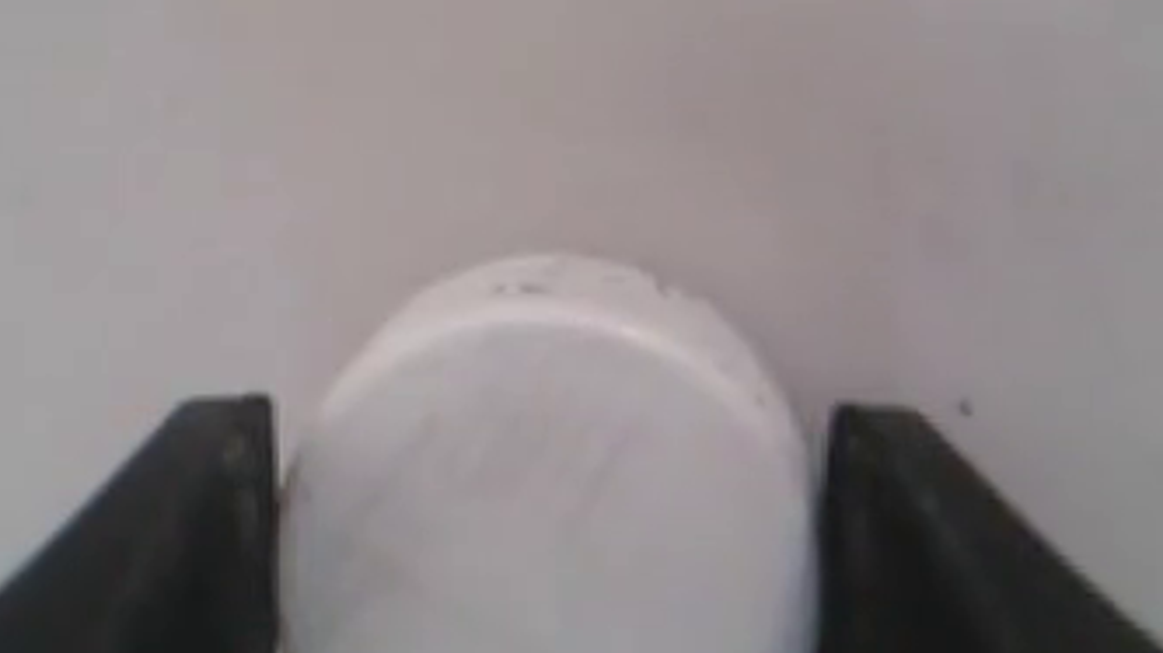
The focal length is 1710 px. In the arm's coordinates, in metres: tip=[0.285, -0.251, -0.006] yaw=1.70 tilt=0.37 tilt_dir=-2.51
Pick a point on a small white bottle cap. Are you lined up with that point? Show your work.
Small white bottle cap: pixel (550, 591)
Spot straight below the gripper: (572, 534)
Error right in the picture ≈ 0.001 m
Error up in the picture ≈ 0.001 m
Picture right, in the arm's axes = (cos(yaw), sin(yaw)) = (cos(1.70), sin(1.70)) = (-0.129, 0.992)
Picture up, in the arm's axes = (-sin(yaw), cos(yaw)) = (-0.992, -0.129)
Move = error right × picture right + error up × picture up = 0.001 × (-0.129, 0.992) + 0.001 × (-0.992, -0.129) = (-0.001, 0.001) m
Goal = tip + move = (0.285, -0.251) + (-0.001, 0.001) = (0.284, -0.250) m
Length of the move = √((-0.001)² + 0.001²) = 0.001 m
Lined up (within 0.02 m)? 0.001 < 0.02, so yes
